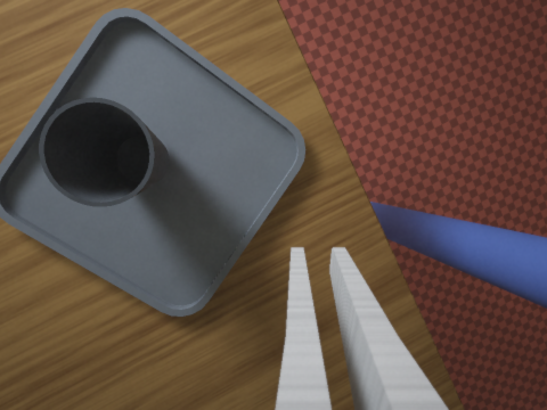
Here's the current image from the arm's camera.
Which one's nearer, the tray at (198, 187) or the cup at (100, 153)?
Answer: cup
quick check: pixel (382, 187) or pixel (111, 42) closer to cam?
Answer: pixel (111, 42)
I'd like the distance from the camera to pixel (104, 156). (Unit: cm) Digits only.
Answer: 26.2
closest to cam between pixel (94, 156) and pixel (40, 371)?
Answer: pixel (94, 156)
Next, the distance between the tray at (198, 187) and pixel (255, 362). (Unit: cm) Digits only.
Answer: 19.7
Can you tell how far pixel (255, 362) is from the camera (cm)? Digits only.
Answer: 32.3
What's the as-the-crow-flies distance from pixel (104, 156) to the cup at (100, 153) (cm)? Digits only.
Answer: 0.6
